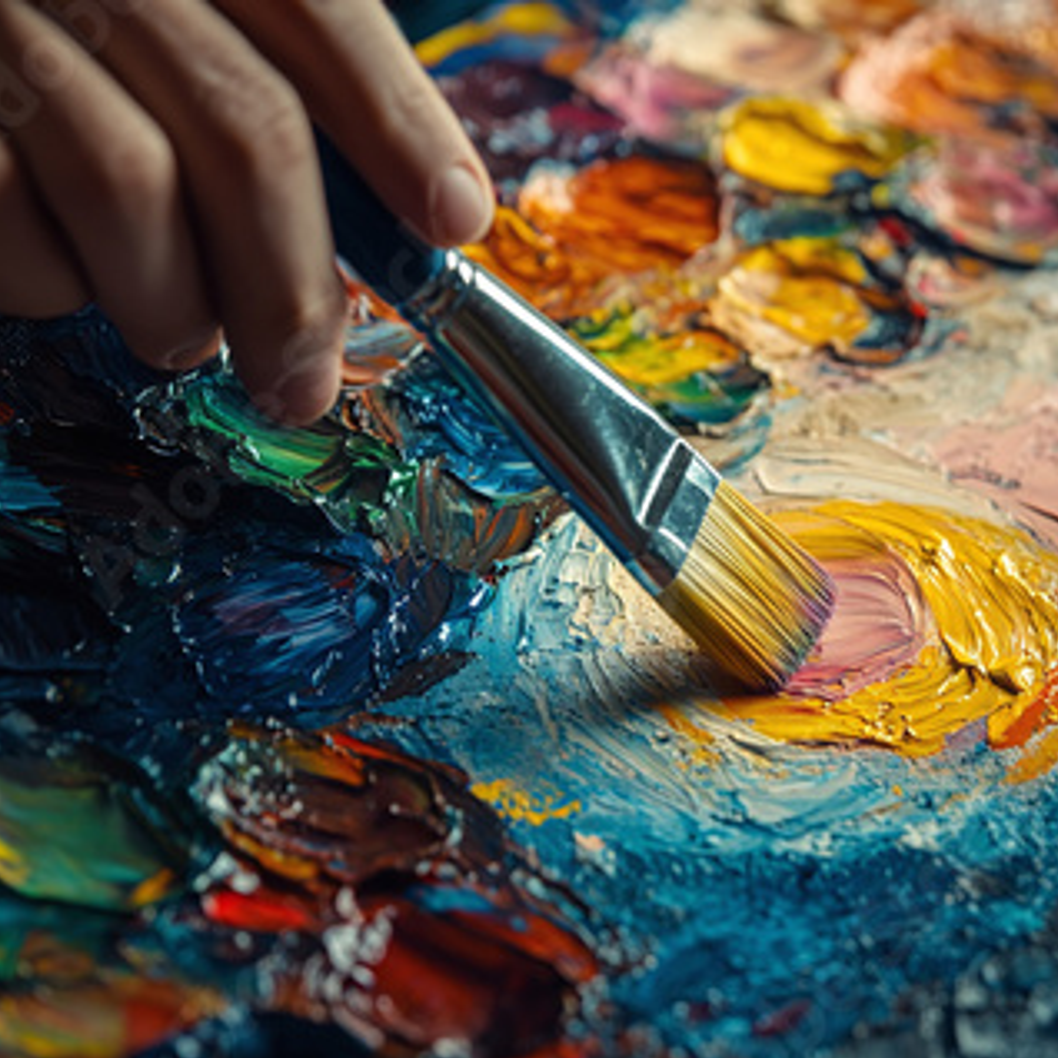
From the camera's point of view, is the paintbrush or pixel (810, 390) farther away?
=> Checking pixel (810, 390) against the paintbrush, the farther from the camera turns out to be pixel (810, 390).
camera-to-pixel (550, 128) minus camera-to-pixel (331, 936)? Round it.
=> The depth gap between pixel (331, 936) and the farther pixel (550, 128) is 14 centimetres.
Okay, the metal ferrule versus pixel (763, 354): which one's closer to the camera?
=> In this photo, of the metal ferrule and pixel (763, 354), the one closer to the camera is the metal ferrule.
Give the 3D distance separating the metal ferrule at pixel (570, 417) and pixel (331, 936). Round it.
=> The vector from the metal ferrule at pixel (570, 417) to pixel (331, 936) has a length of 8 centimetres.
